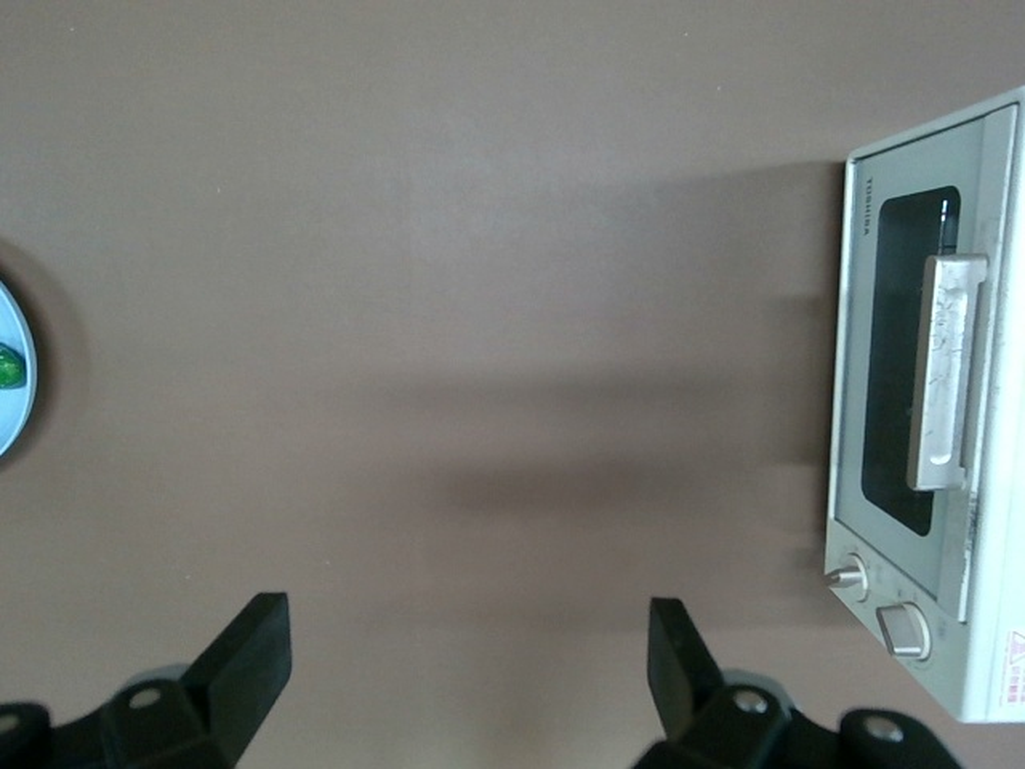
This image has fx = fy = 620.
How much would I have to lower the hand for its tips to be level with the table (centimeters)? 38.9
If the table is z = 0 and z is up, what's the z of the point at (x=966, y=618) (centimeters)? 20.3
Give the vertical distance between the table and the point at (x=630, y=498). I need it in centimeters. 0.0
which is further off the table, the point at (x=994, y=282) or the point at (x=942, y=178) point at (x=994, y=282)
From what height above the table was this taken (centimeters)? 53.2
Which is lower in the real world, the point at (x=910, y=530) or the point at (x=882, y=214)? point at (x=882, y=214)
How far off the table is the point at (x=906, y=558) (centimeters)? 13.9
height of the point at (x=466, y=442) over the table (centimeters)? 0.0
